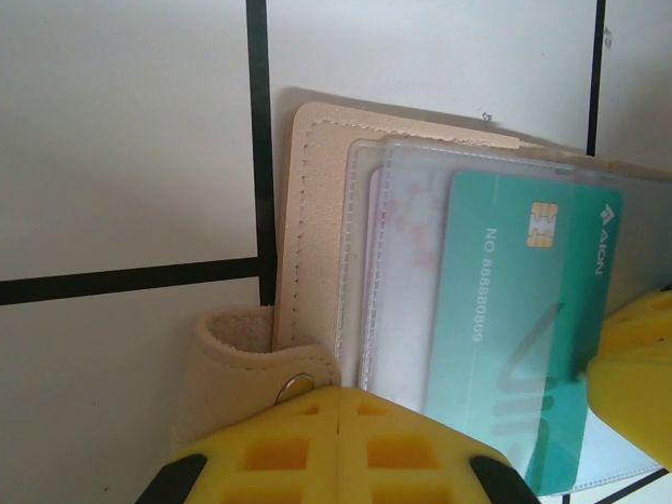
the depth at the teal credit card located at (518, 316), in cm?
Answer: The camera is 10.6 cm from the teal credit card located at (518, 316).
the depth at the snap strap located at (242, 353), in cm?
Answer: The camera is 7.6 cm from the snap strap located at (242, 353).
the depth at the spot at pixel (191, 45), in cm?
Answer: The camera is 7.5 cm from the spot at pixel (191, 45).
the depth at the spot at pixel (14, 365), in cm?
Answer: The camera is 7.0 cm from the spot at pixel (14, 365).
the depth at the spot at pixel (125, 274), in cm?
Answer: The camera is 7.5 cm from the spot at pixel (125, 274).
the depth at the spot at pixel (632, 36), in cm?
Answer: The camera is 12.7 cm from the spot at pixel (632, 36).
